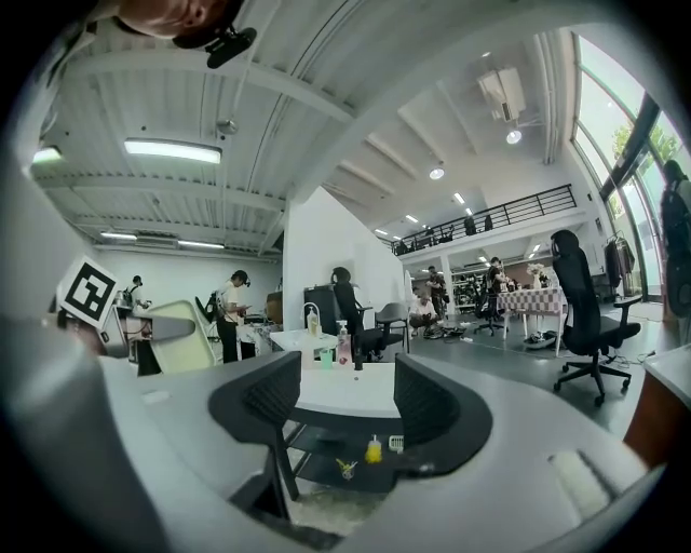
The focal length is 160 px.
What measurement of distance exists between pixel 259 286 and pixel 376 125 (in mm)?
4688

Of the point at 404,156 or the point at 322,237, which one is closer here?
the point at 322,237

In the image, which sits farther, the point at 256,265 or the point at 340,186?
the point at 340,186

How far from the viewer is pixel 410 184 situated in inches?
256.11

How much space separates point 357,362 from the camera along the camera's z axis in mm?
746

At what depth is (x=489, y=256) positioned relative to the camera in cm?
538.3

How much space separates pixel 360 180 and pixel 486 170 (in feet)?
16.160

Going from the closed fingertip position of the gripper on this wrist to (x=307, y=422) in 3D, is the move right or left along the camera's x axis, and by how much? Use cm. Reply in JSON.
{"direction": "left", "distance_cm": 13.7}

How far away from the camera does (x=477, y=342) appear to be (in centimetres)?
196.5

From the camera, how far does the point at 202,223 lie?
112.70 inches

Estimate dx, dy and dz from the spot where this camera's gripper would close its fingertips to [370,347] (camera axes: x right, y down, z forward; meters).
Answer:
(0.204, 0.599, 1.255)

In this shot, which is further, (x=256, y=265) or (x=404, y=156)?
(x=404, y=156)

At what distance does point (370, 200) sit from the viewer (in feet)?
24.893

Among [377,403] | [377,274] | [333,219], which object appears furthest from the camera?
[377,274]

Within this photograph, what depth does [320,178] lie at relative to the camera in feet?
6.036

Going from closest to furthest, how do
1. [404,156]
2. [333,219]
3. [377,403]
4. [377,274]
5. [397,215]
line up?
1. [377,403]
2. [333,219]
3. [377,274]
4. [404,156]
5. [397,215]

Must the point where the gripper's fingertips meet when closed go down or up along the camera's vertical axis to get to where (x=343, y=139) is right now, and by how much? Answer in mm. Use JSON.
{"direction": "up", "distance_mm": 1329}

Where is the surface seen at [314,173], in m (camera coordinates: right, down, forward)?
(-0.402, -1.191, 1.732)

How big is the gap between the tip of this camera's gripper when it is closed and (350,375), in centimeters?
72.6

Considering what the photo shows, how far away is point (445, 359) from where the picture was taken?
168.3 centimetres

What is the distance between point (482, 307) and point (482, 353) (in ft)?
3.867

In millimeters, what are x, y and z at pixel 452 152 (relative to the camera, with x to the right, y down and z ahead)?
(3808, -4420, 4526)

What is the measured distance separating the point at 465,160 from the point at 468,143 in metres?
0.746

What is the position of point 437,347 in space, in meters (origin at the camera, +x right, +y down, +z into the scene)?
(1.339, 1.107, 2.148)

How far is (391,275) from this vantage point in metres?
4.577

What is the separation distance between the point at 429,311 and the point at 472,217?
14.732 ft

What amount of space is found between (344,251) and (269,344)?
233.4cm
